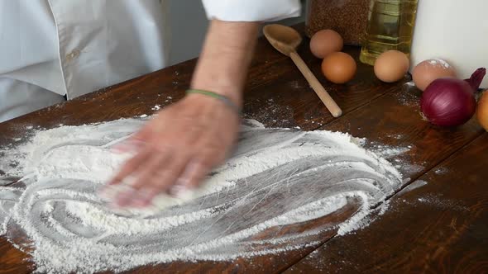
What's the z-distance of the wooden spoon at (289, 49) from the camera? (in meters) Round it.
1.25 meters.

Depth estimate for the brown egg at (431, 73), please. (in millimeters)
1134 millimeters.

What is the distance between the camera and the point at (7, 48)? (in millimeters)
1119 millimeters.

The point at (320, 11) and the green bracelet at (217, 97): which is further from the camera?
The point at (320, 11).

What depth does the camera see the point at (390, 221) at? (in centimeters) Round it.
92 centimeters.

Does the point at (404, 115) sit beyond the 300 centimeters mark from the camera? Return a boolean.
False

